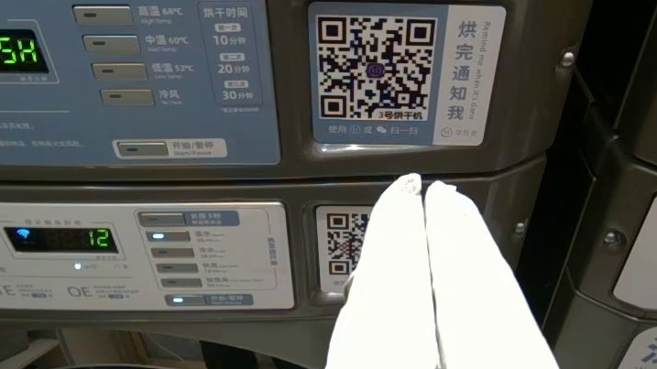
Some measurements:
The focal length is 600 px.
For the surface at (x=396, y=70) and the surface at (x=196, y=350), whose distance to the camera is larger?
The surface at (x=196, y=350).
Need to know the nearer one: the surface at (x=282, y=192) or the surface at (x=130, y=288).
The surface at (x=282, y=192).
Find the depth of the surface at (x=131, y=299).
445 millimetres.
So how much further back is the surface at (x=160, y=285) than the surface at (x=427, y=168), then?
63 millimetres.
